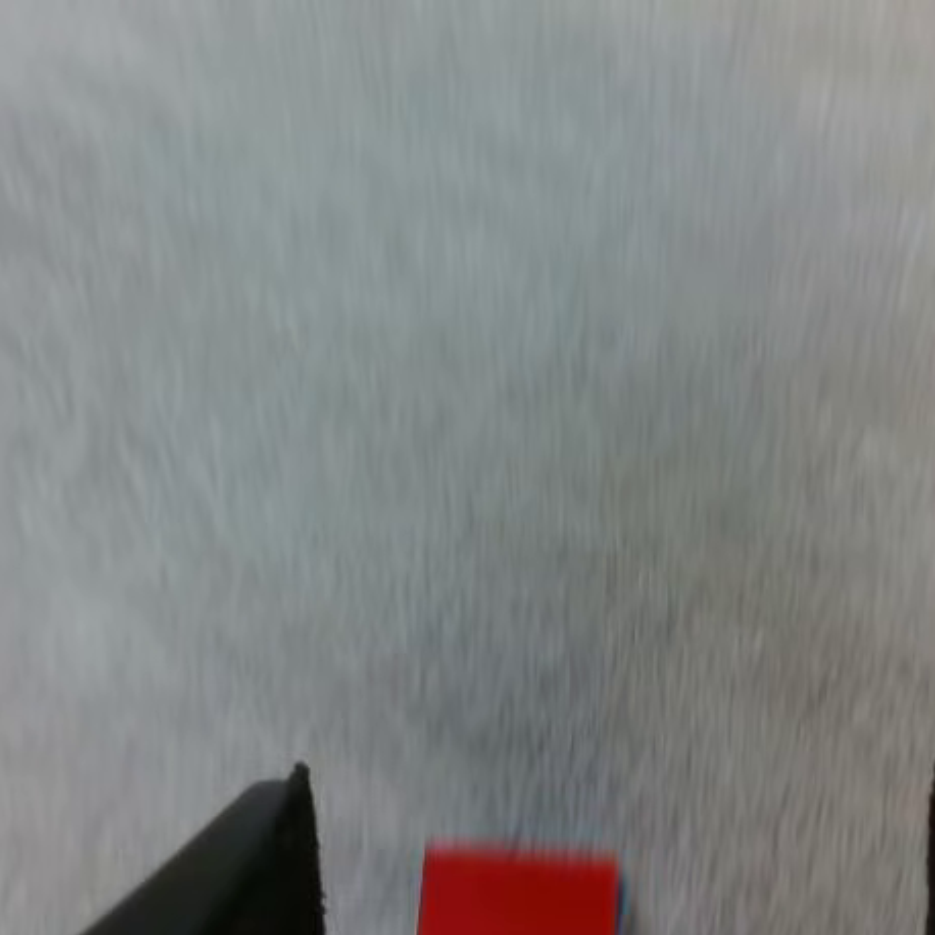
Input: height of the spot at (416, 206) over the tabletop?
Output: 0 millimetres
